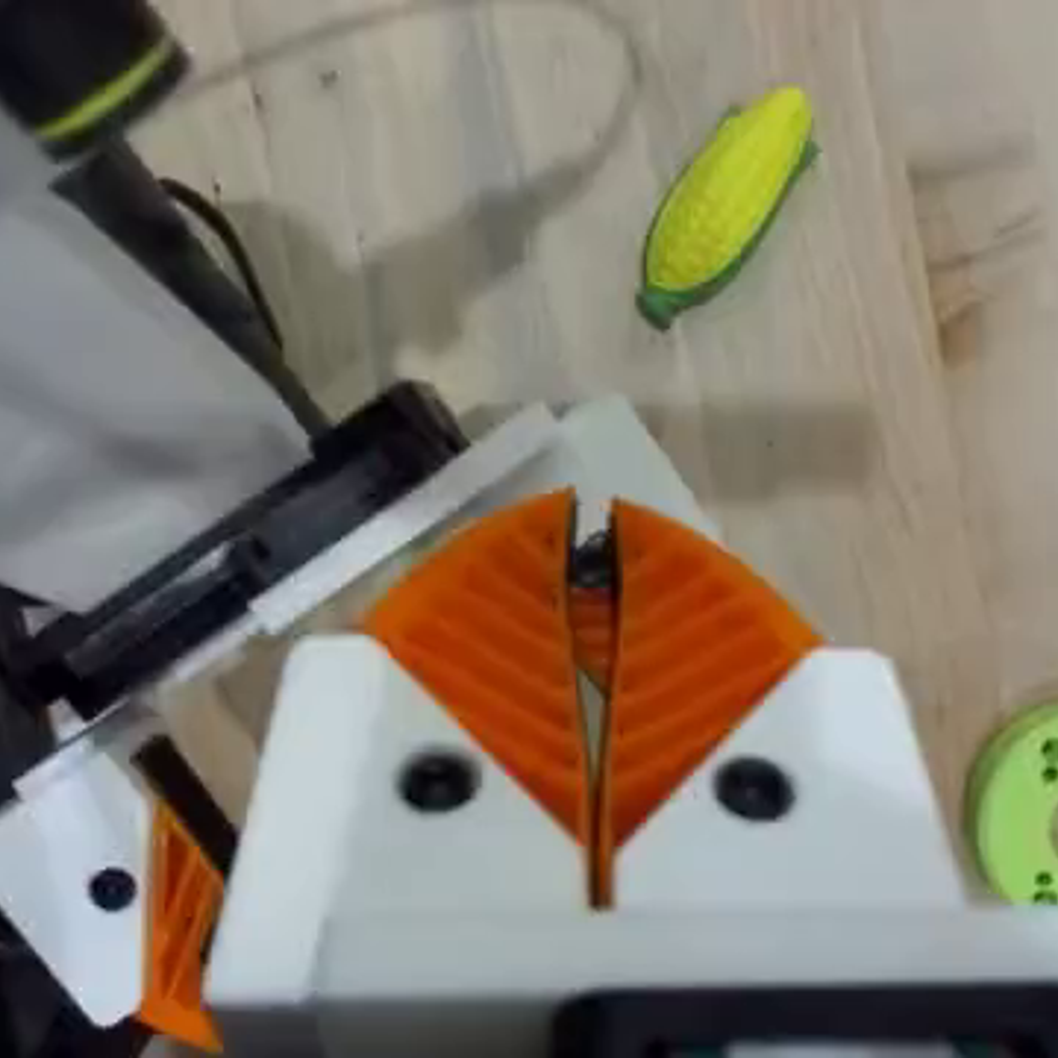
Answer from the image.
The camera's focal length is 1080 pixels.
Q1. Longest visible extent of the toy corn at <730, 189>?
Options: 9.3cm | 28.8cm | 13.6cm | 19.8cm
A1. 9.3cm

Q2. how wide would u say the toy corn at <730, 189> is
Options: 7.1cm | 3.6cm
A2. 3.6cm

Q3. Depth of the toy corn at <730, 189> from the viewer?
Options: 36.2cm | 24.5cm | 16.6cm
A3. 36.2cm

